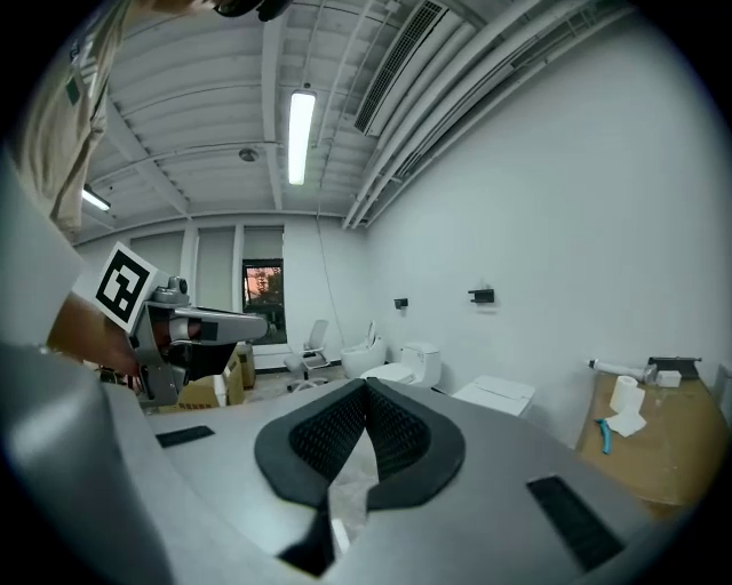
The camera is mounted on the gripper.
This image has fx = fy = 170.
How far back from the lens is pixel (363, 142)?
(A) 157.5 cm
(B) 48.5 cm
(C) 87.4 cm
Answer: (A) 157.5 cm
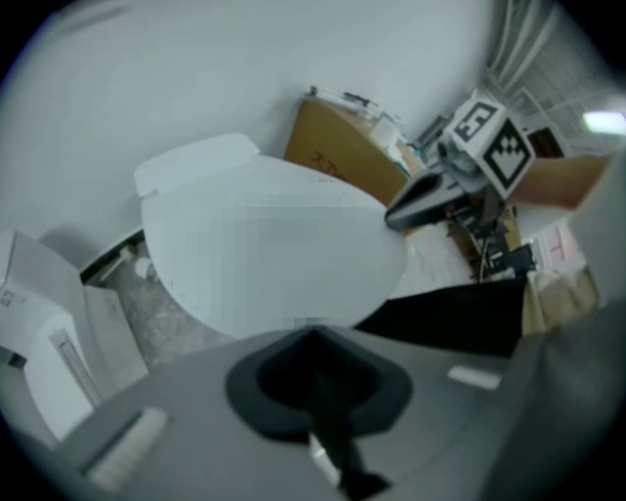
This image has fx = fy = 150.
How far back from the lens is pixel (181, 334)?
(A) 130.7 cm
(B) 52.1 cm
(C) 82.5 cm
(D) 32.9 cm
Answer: (B) 52.1 cm
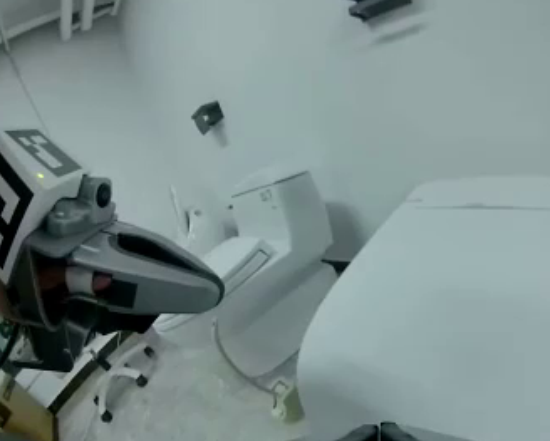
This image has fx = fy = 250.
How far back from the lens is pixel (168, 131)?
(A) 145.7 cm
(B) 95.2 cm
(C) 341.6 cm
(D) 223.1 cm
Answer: (D) 223.1 cm
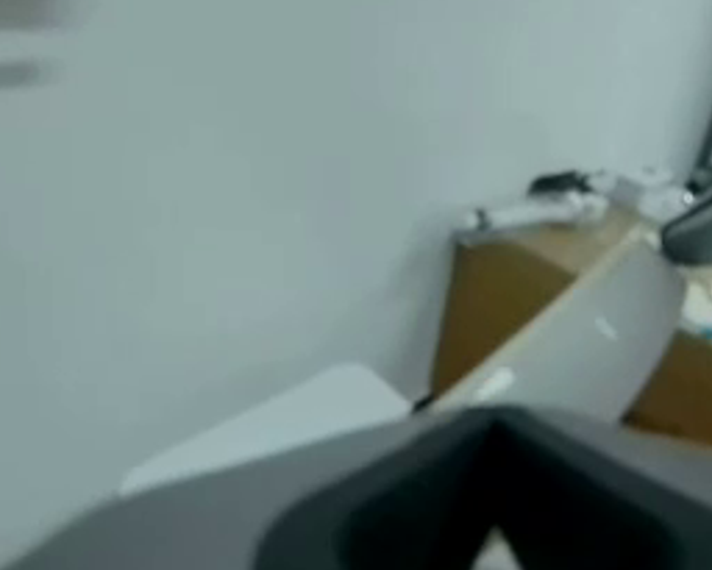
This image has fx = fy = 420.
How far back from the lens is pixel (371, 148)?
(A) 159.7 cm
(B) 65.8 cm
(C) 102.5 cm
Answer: (B) 65.8 cm
